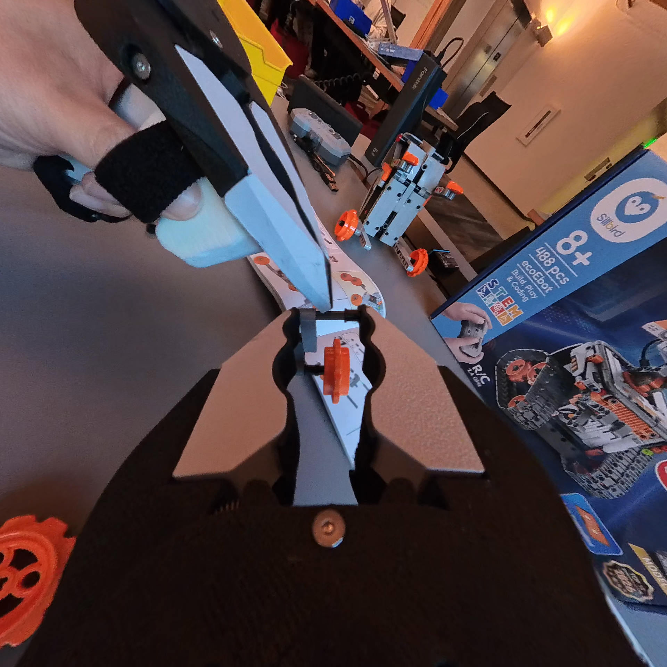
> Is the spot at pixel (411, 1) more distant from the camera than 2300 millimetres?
yes
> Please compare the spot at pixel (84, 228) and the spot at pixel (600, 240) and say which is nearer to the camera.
spot at pixel (84, 228)
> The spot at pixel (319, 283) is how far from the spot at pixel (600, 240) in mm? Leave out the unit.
255
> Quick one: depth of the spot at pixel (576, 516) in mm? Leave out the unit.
267
